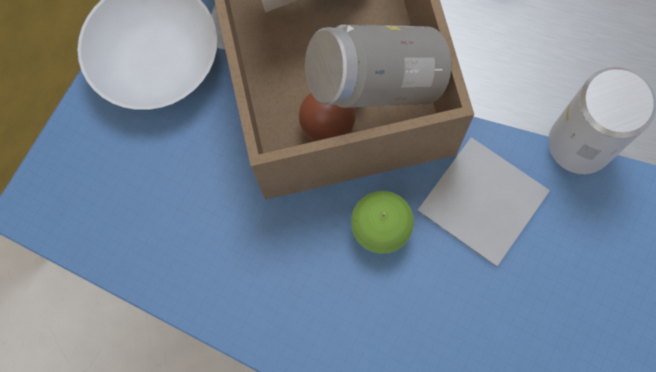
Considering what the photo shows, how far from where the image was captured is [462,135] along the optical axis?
73.5 centimetres

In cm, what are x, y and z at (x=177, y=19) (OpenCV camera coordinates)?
(-16.0, -17.7, 83.4)

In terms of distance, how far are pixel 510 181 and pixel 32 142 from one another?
80.6cm

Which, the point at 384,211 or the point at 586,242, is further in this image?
the point at 586,242

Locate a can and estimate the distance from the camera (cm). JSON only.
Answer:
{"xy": [602, 120], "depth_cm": 67.7}

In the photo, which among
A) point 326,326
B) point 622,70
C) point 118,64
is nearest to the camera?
point 622,70

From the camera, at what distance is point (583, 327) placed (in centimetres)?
75.1

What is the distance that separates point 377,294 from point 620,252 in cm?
24.3

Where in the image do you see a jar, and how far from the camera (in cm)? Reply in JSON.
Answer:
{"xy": [377, 65], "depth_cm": 64.4}

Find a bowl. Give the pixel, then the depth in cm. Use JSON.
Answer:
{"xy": [147, 50], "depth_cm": 83.4}

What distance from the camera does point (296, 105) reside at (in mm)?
814

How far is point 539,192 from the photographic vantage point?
781 mm

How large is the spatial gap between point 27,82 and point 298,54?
53.0 centimetres

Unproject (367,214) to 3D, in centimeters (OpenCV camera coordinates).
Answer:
(3.7, 2.6, 73.1)

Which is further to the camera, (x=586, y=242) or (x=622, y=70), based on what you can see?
(x=586, y=242)

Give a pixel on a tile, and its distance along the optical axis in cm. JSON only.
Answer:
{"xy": [483, 201], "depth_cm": 78.0}

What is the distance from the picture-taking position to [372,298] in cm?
76.4

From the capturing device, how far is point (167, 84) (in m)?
0.823

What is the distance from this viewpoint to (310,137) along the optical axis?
77.3cm

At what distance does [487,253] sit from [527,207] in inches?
2.45

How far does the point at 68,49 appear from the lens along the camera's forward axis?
122.4cm
